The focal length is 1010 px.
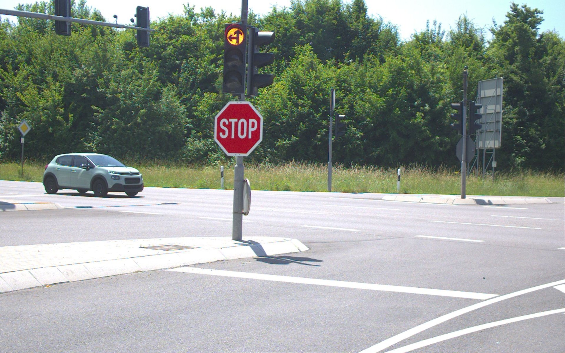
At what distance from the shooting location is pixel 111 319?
9.40 meters

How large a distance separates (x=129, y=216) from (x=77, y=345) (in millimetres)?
16332

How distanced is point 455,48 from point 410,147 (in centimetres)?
1072

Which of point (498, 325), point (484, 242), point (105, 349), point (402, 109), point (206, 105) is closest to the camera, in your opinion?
point (105, 349)

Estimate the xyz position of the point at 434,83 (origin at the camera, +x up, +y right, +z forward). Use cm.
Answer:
(528, 920, 6018)

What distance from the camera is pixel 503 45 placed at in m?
70.8

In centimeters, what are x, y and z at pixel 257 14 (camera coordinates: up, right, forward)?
(1082, -157, 6948)

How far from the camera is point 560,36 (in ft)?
216

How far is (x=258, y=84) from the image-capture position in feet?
223

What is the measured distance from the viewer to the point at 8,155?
61744 mm

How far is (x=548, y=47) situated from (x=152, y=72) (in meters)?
25.8

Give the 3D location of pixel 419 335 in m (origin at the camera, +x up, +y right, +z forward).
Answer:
(-1.43, 1.22, 8.91)

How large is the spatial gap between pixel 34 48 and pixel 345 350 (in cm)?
6165

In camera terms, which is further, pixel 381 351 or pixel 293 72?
pixel 293 72

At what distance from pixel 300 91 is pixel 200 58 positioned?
859cm

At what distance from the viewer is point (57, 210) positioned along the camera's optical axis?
86.8 feet

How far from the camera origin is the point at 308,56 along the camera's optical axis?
6595 cm

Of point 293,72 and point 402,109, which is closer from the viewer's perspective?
point 402,109

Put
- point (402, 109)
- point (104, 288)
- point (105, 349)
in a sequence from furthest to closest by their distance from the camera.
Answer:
point (402, 109) > point (104, 288) > point (105, 349)

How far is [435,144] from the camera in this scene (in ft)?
194

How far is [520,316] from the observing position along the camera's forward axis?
10.3 m

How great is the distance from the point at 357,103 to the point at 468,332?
50752mm

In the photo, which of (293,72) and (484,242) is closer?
(484,242)
